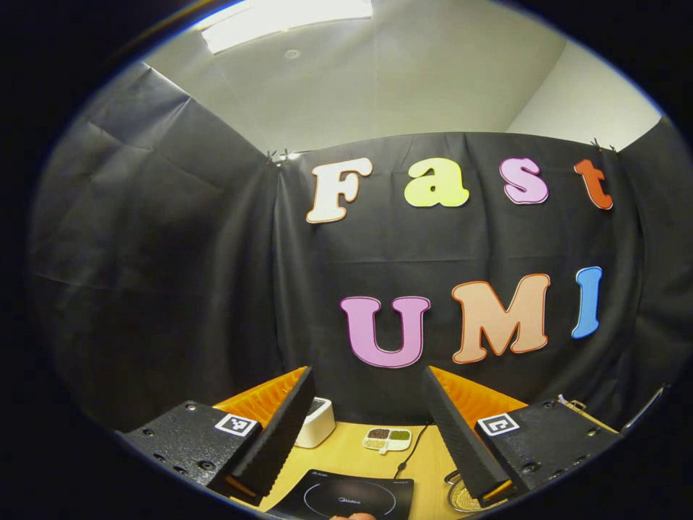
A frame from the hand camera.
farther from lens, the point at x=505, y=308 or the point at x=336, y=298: The point at x=336, y=298.
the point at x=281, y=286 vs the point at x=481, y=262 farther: The point at x=281, y=286.
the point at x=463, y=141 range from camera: 789 mm.
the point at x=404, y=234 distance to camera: 815 mm.
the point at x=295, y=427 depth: 92 mm.
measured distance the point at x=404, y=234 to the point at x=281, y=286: 582 mm.
